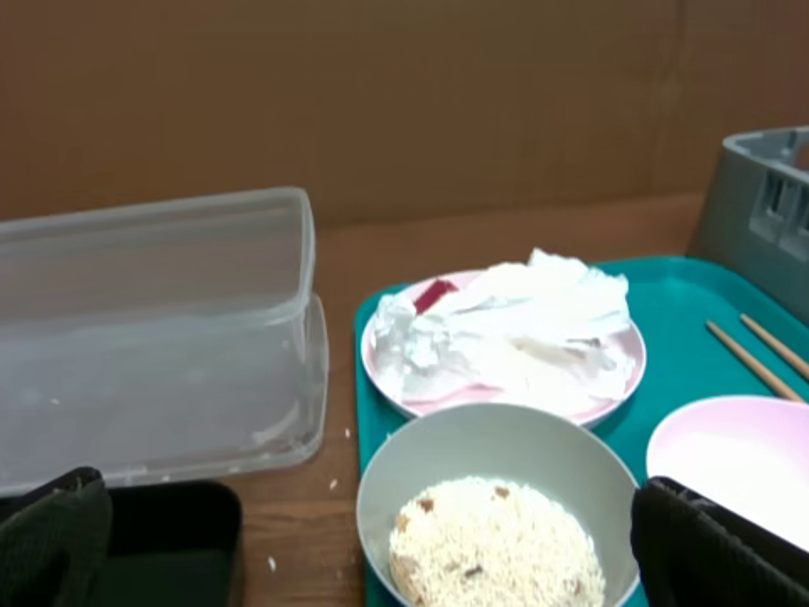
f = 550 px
approach-axis distance from the gripper tips to the small plate near (777, 481) = 13.1 cm
sideways move to the small plate near (777, 481) = 19.9 cm to the right
